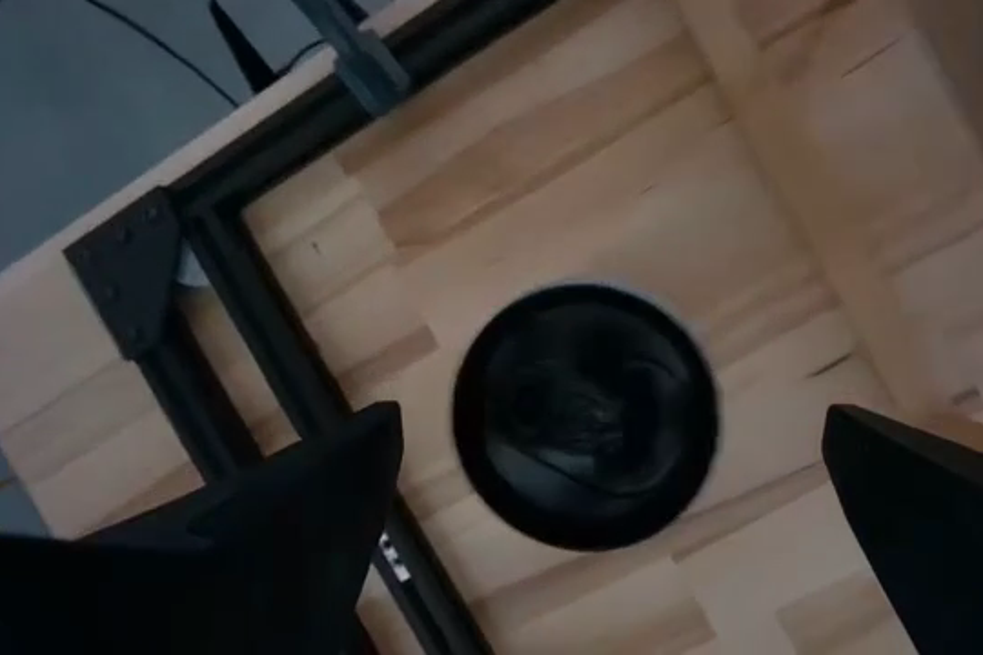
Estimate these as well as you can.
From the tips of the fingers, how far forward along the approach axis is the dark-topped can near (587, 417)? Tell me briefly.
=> Approx. 1.2 centimetres.
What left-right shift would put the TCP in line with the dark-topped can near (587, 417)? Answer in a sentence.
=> I'd say 0.6 centimetres left.
